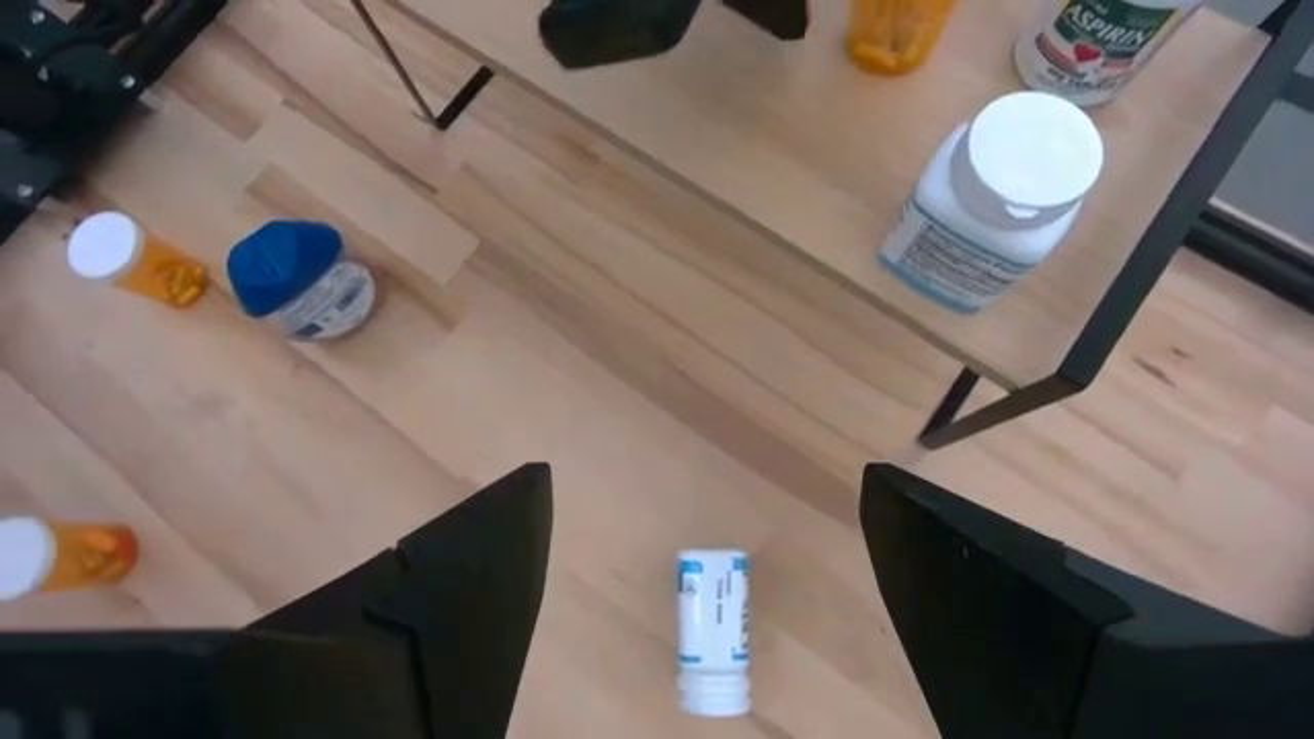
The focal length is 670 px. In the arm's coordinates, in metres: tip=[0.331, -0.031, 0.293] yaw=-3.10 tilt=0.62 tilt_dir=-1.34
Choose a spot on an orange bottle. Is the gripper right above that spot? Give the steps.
Orange bottle: at (906, 40)
Spot straight below the gripper: (735, 530)
Error right in the image ≈ 0.080 m
Error up in the image ≈ 0.198 m
Image right, in the arm's axes = (cos(yaw), sin(yaw)) = (cos(-3.10), sin(-3.10)) = (-0.999, -0.042)
Image up, in the arm's axes = (-sin(yaw), cos(yaw)) = (0.042, -0.999)
Move = error right × image right + error up × image up = 0.080 × (-0.999, -0.042) + 0.198 × (0.042, -0.999) = (-0.072, -0.201) m
Target = tip + move = (0.331, -0.031) + (-0.072, -0.201) = (0.259, -0.232) m
Distance to move = √((-0.072)² + (-0.201)²) = 0.214 m
Lined up (within 0.02 m)? 0.214 ≥ 0.02, so no
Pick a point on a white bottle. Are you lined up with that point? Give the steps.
White bottle: at (1015, 165)
Spot straight below the gripper: (735, 530)
Error right in the image ≈ 0.088 m
Error up in the image ≈ 0.101 m
Image right, in the arm's axes = (cos(yaw), sin(yaw)) = (cos(-3.10), sin(-3.10)) = (-0.999, -0.042)
Image up, in the arm's axes = (-sin(yaw), cos(yaw)) = (0.042, -0.999)
Move = error right × image right + error up × image up = 0.088 × (-0.999, -0.042) + 0.101 × (0.042, -0.999) = (-0.084, -0.105) m
Target = tip + move = (0.331, -0.031) + (-0.084, -0.105) = (0.247, -0.136) m
Distance to move = √((-0.084)² + (-0.105)²) = 0.134 m
Lined up (within 0.02 m)? 0.134 ≥ 0.02, so no
